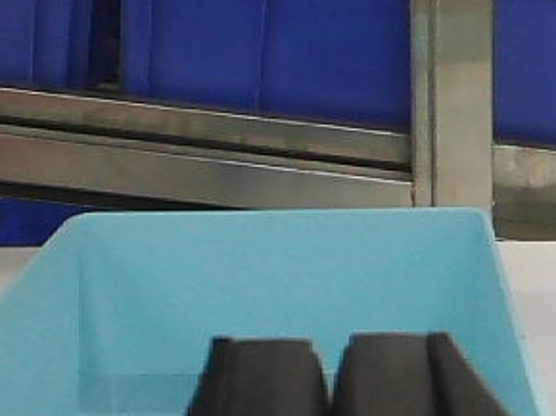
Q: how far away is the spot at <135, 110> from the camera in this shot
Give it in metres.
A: 0.800
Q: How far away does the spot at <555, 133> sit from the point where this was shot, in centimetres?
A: 73.7
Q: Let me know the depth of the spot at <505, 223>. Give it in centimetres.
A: 76.0
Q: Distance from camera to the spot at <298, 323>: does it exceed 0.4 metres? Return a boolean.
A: true
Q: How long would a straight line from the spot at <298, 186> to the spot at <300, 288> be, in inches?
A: 9.0
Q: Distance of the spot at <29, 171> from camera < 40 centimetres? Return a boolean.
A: false
